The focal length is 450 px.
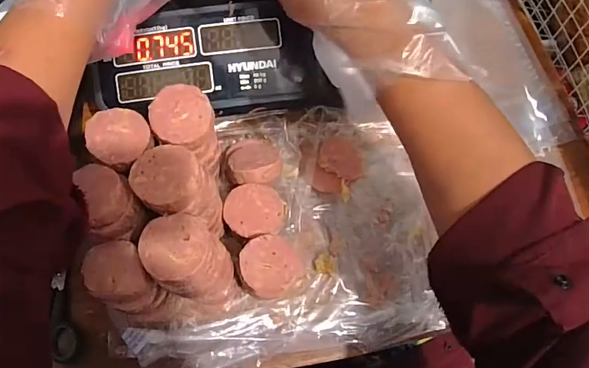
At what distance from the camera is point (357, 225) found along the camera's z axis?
15.19 inches

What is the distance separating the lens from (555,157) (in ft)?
1.42

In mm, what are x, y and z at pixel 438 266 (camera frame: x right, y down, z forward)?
(89, 49, 260)

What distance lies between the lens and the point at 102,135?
0.894 ft

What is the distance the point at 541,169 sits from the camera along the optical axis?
226 mm

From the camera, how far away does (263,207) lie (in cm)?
34.3

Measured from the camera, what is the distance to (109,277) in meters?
0.26

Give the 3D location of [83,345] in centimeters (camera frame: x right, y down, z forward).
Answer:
(-16.7, 13.6, 32.2)

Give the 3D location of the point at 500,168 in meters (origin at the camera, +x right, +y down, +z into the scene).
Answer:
(0.113, -0.007, 0.226)

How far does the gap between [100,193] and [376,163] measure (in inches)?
9.75

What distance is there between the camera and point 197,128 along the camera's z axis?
0.959 ft

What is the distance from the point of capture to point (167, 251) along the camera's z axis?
0.834 ft

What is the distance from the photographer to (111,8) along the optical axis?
22.9 centimetres

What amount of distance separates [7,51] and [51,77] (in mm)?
27
